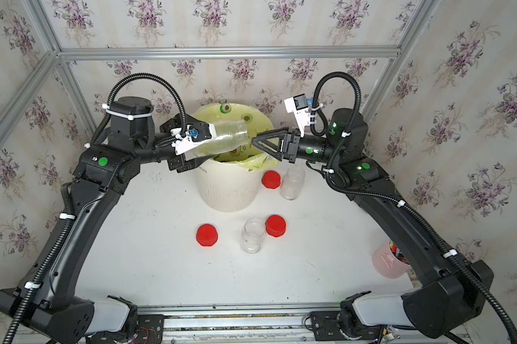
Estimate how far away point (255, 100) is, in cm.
116.0
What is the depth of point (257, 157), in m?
0.751
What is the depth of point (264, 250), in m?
0.894
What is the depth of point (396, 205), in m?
0.480
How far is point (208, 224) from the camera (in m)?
0.940
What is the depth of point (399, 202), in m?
0.471
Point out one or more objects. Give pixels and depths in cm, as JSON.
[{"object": "aluminium rail frame", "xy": [250, 334], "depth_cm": 74.1}]
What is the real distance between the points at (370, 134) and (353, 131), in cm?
81.0
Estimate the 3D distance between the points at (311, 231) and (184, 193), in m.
0.471
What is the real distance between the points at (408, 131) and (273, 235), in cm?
61.2
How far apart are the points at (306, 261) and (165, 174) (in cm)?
59.3
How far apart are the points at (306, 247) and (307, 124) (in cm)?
48.4
